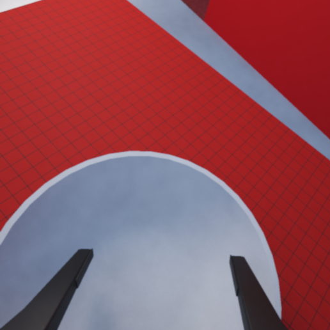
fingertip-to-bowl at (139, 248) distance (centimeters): 2.7
